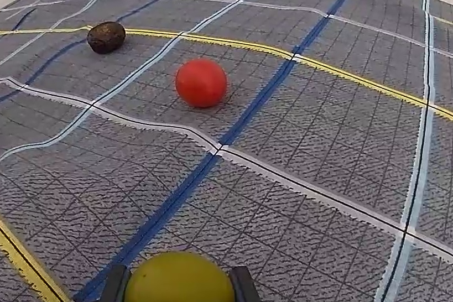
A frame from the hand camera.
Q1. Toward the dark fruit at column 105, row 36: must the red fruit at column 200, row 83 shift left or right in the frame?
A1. Left

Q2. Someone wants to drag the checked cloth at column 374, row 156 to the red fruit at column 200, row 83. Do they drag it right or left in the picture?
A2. Left

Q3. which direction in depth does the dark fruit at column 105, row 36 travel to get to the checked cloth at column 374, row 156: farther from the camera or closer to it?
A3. Closer

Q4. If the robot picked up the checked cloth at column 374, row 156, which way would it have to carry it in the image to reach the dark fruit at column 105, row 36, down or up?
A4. Up

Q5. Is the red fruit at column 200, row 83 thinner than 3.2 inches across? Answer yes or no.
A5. Yes

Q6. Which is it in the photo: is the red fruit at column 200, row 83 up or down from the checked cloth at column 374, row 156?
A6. Up

